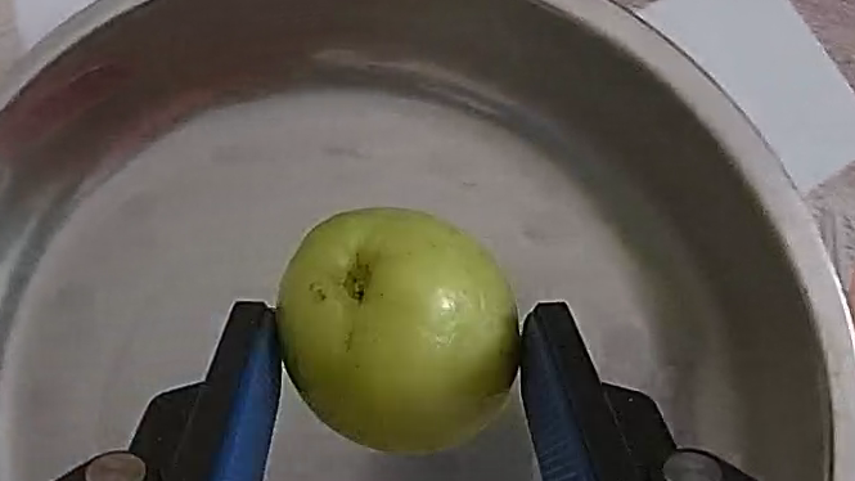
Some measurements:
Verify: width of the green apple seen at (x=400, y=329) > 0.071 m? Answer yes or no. no
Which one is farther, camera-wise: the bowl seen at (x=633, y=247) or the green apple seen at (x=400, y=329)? the bowl
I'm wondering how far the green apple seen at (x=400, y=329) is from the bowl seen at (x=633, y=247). approximately 0.080 m
